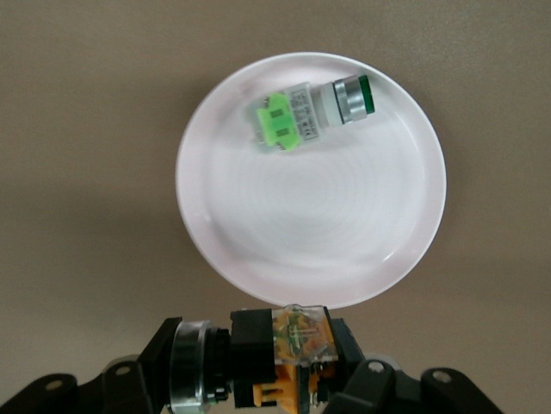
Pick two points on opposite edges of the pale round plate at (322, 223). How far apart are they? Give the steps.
Real size ≈ 18.5 cm
Opposite edges: (177, 172), (445, 186)
Size in pixels = √((445 − 177)² + (186 − 172)²) = 268 px
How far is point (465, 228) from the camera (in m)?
0.24
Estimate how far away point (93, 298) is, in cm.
33.2
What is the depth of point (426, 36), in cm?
20.1
